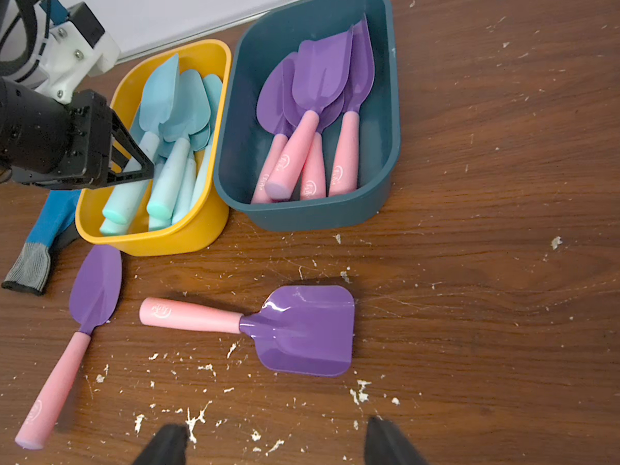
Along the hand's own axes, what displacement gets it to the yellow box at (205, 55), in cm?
It's 7.7 cm left, 9.3 cm up and 41.8 cm forward.
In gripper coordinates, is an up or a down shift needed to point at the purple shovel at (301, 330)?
Go down.
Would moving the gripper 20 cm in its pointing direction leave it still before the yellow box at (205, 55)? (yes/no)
Yes.
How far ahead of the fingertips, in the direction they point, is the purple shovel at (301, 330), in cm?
17.5 cm.
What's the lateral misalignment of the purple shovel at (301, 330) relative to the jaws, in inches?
I'd say 1.2 in right.
